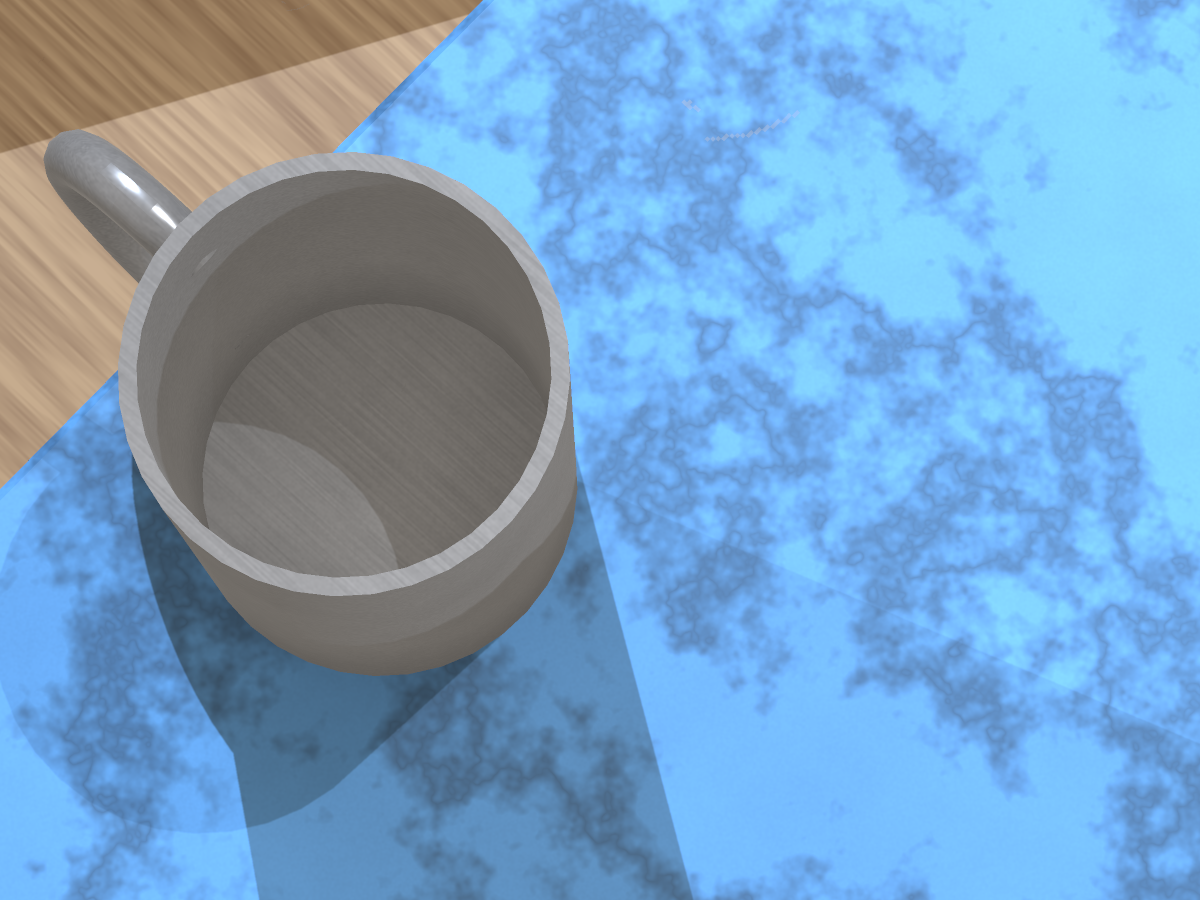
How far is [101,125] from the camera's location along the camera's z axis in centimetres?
174.2

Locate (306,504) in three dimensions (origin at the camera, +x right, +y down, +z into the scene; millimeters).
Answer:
(-54, 10, 758)

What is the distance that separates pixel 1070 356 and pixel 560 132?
105 mm

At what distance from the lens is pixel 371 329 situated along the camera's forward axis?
2.505 feet

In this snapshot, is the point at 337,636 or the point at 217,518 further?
the point at 217,518

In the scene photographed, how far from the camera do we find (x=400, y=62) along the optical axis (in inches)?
68.75

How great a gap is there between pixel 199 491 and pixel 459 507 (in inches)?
1.90

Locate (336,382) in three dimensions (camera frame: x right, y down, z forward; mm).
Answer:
(-49, -13, 762)

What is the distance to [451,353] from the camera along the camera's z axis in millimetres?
763

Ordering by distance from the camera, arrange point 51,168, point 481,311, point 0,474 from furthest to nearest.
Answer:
1. point 0,474
2. point 481,311
3. point 51,168

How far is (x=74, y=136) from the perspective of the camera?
687 millimetres

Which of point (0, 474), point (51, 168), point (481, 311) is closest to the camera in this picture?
point (51, 168)

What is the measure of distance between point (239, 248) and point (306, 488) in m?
0.082

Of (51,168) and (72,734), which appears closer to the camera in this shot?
(51,168)

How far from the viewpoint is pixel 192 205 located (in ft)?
5.695

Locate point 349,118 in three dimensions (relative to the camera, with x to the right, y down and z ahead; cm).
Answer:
(-10.7, -14.1, 174.2)

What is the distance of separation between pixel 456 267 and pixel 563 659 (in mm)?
84

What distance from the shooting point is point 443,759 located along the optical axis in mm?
754

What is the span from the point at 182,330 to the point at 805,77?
146 millimetres

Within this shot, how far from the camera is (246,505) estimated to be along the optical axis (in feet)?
2.487

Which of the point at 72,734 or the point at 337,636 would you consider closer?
the point at 337,636

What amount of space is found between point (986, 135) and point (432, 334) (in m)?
0.112

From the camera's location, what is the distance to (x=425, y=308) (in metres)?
0.764
